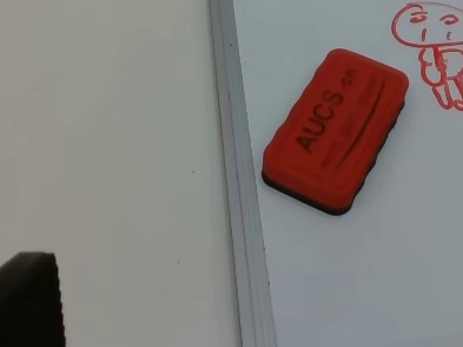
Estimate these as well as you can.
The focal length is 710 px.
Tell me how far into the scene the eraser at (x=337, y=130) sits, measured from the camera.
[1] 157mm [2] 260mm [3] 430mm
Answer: 3
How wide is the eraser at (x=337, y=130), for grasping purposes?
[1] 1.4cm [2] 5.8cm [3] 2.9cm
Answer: 2
